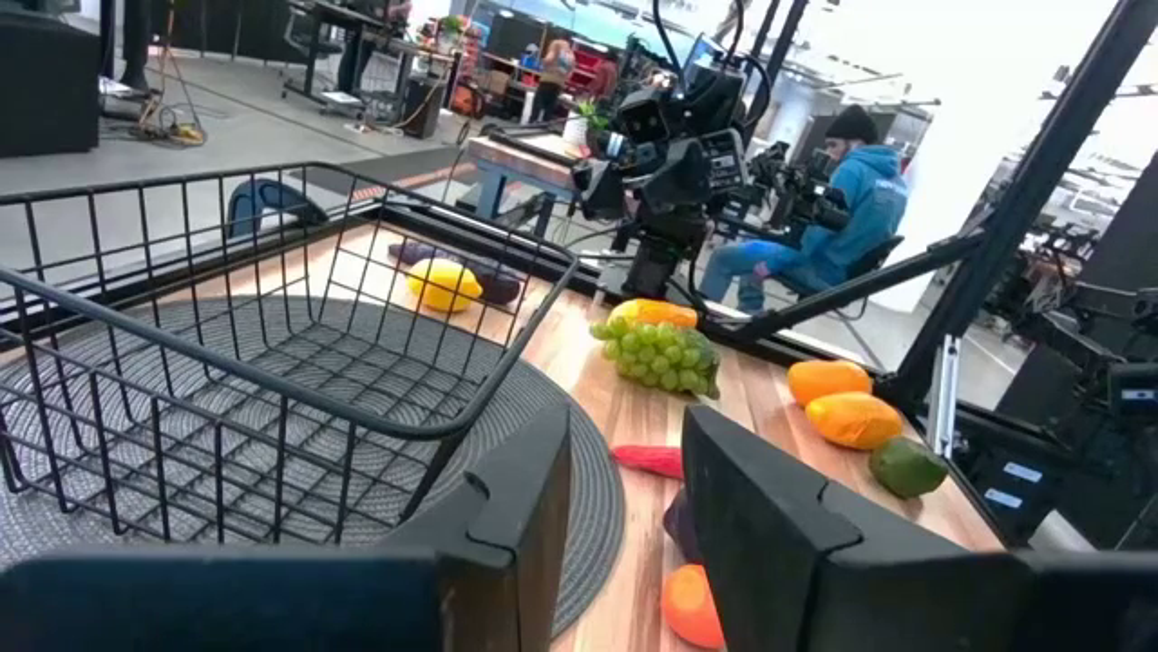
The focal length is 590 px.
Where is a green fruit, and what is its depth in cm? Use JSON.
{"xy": [907, 468], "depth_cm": 52.5}
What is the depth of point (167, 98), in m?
3.932
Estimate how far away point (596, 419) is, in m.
0.474
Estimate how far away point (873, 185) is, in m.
2.407
